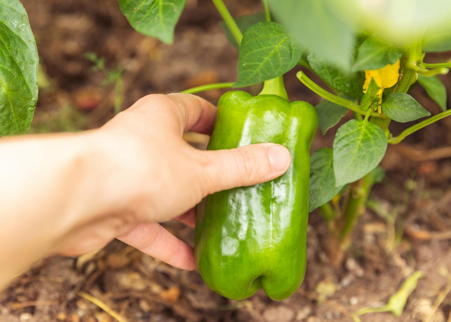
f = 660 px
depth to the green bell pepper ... 15.7 inches
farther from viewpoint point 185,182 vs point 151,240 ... point 151,240
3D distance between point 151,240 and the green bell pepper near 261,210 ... 3.3 inches
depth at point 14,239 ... 12.7 inches
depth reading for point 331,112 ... 16.2 inches
